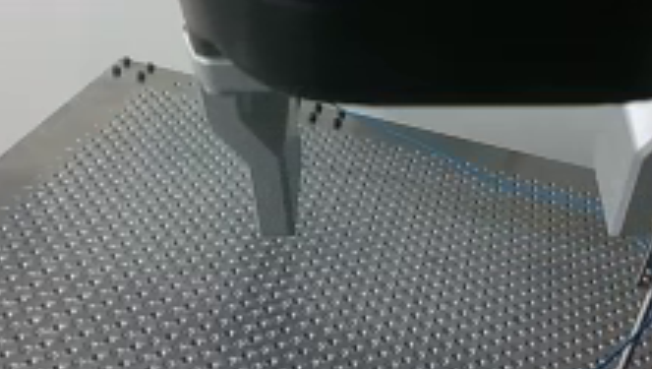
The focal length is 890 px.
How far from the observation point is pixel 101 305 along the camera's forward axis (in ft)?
2.351

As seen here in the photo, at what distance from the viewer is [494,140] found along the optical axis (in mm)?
1544

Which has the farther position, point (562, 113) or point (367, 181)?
point (562, 113)

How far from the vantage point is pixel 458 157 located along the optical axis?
1.026 metres

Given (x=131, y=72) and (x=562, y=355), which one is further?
(x=131, y=72)

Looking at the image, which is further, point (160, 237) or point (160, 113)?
point (160, 113)

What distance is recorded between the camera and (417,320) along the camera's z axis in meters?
0.756

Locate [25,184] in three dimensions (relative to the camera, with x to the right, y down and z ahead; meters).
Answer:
(-0.276, 0.000, 0.847)

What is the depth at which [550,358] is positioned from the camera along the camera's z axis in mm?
739

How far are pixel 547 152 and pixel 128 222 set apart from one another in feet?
2.979

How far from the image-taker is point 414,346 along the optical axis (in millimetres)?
727

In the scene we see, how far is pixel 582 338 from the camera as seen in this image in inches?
30.28

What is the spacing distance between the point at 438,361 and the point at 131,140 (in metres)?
0.420

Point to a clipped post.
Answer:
(638, 320)

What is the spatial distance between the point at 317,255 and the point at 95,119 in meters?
0.314

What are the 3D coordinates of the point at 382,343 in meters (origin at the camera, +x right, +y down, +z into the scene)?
(0.045, 0.129, 0.724)

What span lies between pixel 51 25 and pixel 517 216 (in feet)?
3.435

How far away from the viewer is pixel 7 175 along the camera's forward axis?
85.5 centimetres
